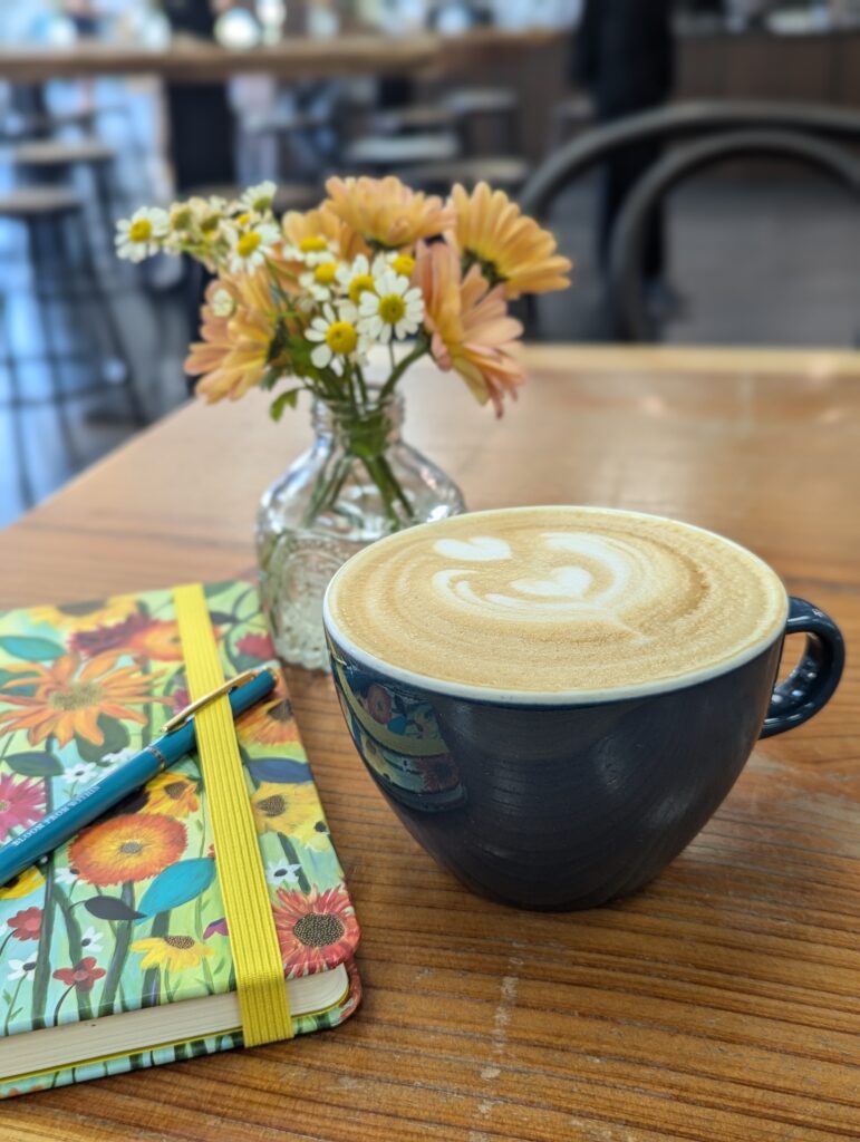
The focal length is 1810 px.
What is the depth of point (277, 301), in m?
0.571
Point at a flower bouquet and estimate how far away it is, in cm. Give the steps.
Pixel: (349, 348)
Edge pixels: (284, 657), (390, 177)
Apparent size = sqrt((390 - 284)^2 + (657 - 177)^2) = 492 px
Physical size: about 15.9 cm
Depth = focal length * physical size / apparent size = 1810 * 15.9 / 492 = 58.5 cm
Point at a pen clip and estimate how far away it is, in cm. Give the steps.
Pixel: (210, 698)
Edge pixels: (161, 731), (264, 666)
Apparent size = sqrt((264 - 161)^2 + (731 - 666)^2) = 122 px
Physical size: about 3.5 cm
Depth = focal length * physical size / apparent size = 1810 * 3.5 / 122 = 51.9 cm
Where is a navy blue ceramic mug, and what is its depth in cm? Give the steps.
Pixel: (598, 708)
Edge pixels: (341, 704), (840, 671)
Apparent size = sqrt((840 - 341)^2 + (704 - 671)^2) = 500 px
Physical size: about 12.3 cm
Depth = focal length * physical size / apparent size = 1810 * 12.3 / 500 = 44.5 cm
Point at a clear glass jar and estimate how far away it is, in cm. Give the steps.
Pixel: (339, 513)
Edge pixels: (276, 646), (400, 398)
Apparent size = sqrt((400 - 276)^2 + (646 - 398)^2) = 277 px
Physical size: about 9.4 cm
Depth = focal length * physical size / apparent size = 1810 * 9.4 / 277 = 61.4 cm
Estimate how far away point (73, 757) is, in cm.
51.3
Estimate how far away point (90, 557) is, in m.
0.713
